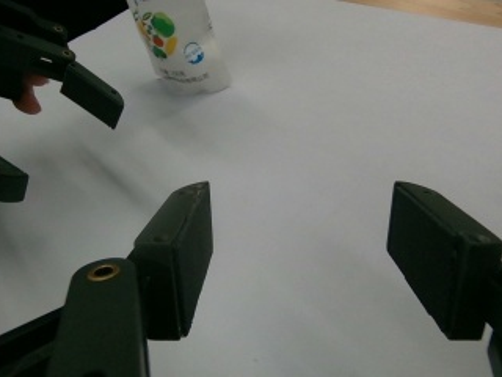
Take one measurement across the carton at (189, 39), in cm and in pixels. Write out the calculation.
True span ≈ 6.0 cm
Edges: (149, 53), (213, 32)
Span in the image = √((213 - 149)² + (53 - 32)²) = 67 px
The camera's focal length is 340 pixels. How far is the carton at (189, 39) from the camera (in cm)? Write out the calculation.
Distance = focal length × true span / span in the image = 340 × 6.0 / 67 = 30.4 cm
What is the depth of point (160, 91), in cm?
34.7
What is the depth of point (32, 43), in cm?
20.8
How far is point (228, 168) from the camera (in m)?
0.260
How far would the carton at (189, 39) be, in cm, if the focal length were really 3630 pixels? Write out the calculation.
Distance = focal length × true span / span in the image = 3630 × 6.0 / 67 = 325.1 cm
